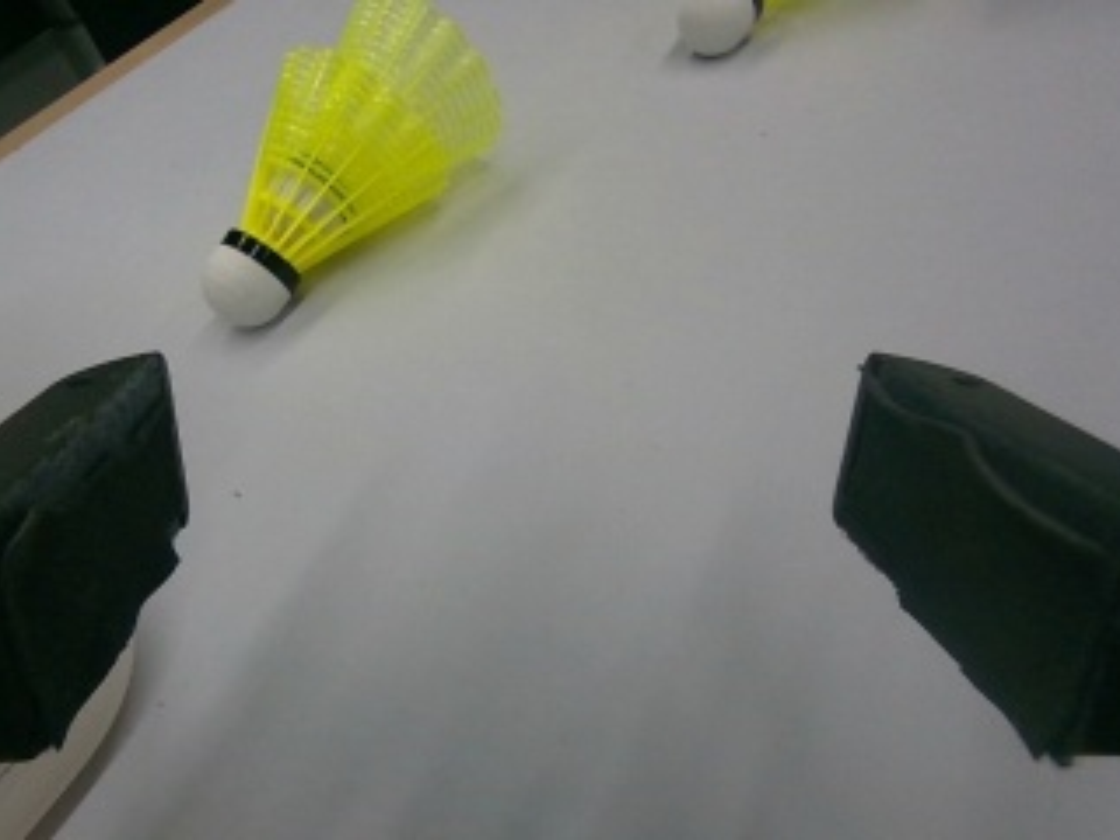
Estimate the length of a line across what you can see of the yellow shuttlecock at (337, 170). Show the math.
True size ≈ 5.3 cm
Endpoints: (276, 92), (382, 227)
Apparent size = √((382 - 276)² + (227 - 92)²) = 172 px
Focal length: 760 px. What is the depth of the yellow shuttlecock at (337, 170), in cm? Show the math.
Depth = focal length · true size / apparent size = 760 · 5.3 / 172 = 23.4 cm
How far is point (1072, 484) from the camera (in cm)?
6.5
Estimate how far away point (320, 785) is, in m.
0.142
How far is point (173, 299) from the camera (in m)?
0.269
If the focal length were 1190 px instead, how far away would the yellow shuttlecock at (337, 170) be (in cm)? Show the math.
Depth = focal length · true size / apparent size = 1190 · 5.3 / 172 = 36.7 cm
